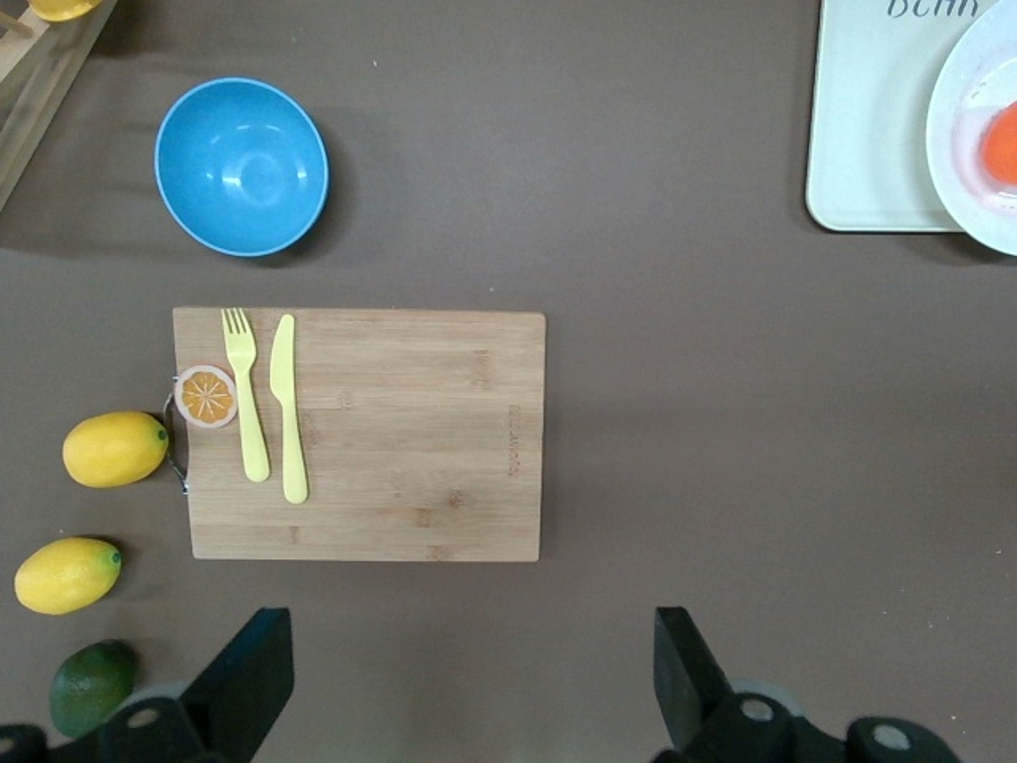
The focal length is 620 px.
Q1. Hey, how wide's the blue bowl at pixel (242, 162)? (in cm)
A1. 13.3cm

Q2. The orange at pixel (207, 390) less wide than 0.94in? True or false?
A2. False

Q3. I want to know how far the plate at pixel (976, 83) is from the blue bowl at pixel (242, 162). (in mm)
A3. 643mm

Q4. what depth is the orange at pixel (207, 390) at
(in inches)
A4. 21.7in

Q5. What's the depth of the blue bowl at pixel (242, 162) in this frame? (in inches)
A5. 20.6in

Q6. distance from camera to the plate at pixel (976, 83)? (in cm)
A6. 53.7cm

